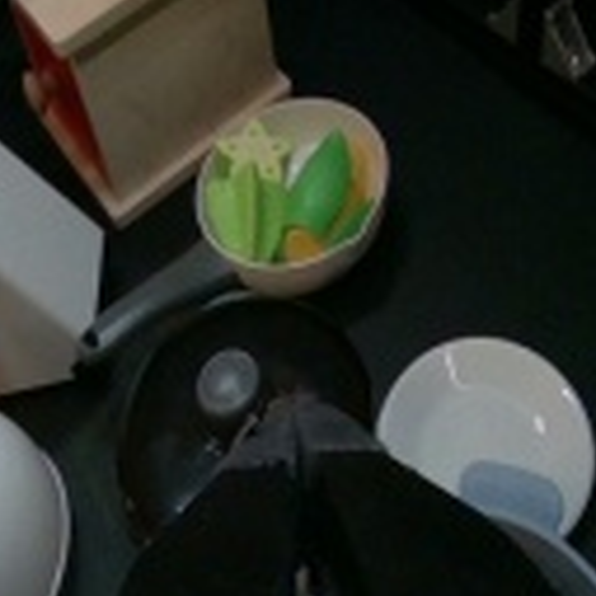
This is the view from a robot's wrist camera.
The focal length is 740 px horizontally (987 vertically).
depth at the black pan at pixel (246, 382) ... 13.6 inches
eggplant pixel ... not in this picture
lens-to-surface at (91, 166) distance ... 19.9 inches
